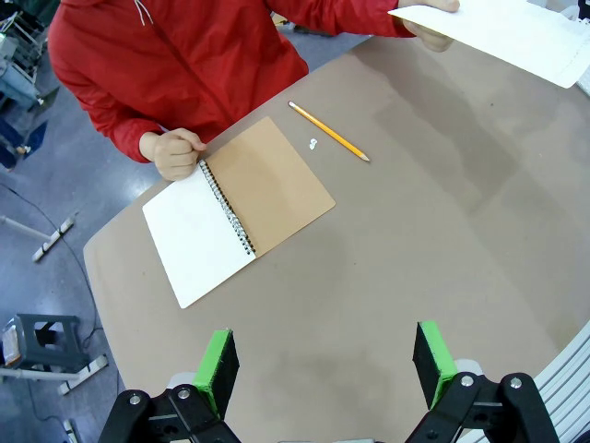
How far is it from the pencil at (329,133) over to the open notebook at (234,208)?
As the crow flies, the pencil to the open notebook is 18.7 centimetres.
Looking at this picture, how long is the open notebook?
At its longest, the open notebook measures roughly 27.9 centimetres.
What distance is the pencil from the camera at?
The distance between the camera and the pencil comes out to 50.1 centimetres.
